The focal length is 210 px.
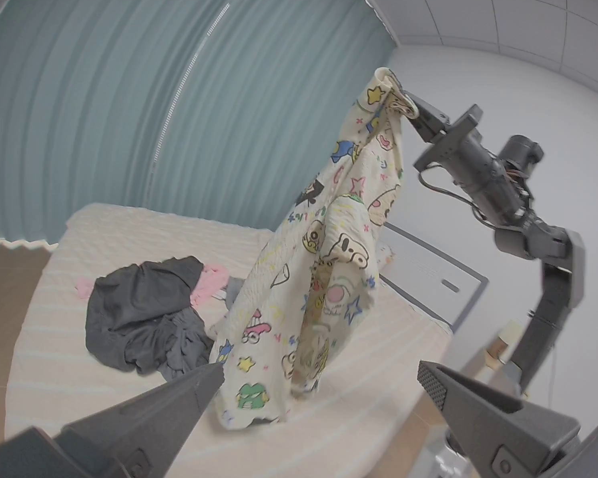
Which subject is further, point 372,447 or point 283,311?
point 372,447

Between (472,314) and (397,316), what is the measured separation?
66.4cm

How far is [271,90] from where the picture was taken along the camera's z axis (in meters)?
1.441

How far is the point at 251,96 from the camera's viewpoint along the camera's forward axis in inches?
54.43

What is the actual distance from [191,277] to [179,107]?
1.209 meters

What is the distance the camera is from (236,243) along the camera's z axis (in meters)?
1.159

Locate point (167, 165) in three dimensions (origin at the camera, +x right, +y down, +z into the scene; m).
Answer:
(-0.897, -0.517, 1.269)

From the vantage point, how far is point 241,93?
133.0cm

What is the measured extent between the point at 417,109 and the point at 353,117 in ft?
0.245

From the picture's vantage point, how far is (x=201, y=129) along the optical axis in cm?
130.1

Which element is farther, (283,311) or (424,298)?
(424,298)

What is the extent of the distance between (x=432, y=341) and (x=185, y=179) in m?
1.906

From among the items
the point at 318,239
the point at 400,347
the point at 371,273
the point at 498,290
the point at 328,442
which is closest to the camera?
the point at 371,273

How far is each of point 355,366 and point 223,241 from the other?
2.911 ft

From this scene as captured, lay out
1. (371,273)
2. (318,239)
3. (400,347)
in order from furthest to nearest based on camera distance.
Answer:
(400,347), (318,239), (371,273)

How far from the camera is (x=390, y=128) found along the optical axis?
0.691 feet

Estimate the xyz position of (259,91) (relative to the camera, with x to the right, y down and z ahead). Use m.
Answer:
(-0.312, -1.113, 1.395)

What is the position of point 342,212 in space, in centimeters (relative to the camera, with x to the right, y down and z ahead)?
(4.2, -2.6, 20.0)

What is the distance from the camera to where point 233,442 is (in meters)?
0.264

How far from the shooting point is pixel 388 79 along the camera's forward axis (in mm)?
183

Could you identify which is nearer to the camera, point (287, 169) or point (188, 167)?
point (188, 167)

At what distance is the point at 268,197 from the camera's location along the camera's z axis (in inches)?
75.60

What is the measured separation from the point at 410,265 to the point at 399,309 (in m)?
0.479
